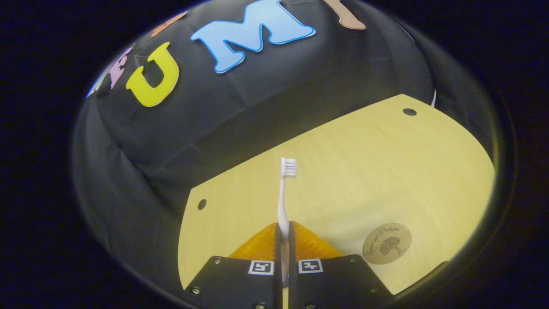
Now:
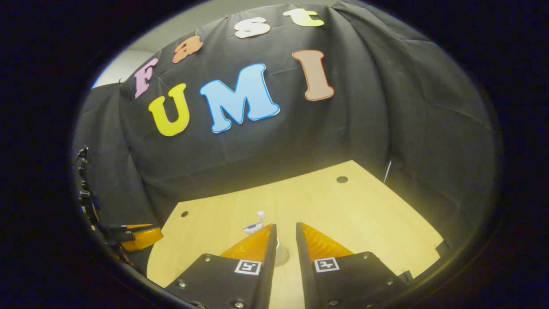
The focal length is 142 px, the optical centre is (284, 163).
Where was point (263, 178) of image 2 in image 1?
[296, 117]
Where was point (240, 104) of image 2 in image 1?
[255, 32]
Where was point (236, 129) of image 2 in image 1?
[254, 60]
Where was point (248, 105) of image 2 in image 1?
[267, 30]
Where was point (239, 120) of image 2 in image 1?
[257, 48]
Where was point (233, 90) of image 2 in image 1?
[240, 22]
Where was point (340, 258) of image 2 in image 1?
on the gripper
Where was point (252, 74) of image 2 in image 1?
[265, 4]
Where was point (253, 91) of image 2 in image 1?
[271, 17]
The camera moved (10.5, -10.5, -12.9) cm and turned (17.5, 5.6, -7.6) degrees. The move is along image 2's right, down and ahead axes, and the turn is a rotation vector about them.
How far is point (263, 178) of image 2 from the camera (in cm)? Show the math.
Same point in image 1: (296, 117)
Lens distortion: too large to triangulate
Depth ≈ 64.1 cm
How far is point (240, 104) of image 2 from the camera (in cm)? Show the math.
Same point in image 1: (255, 32)
Lens distortion: too large to triangulate
Depth ≈ 48.0 cm
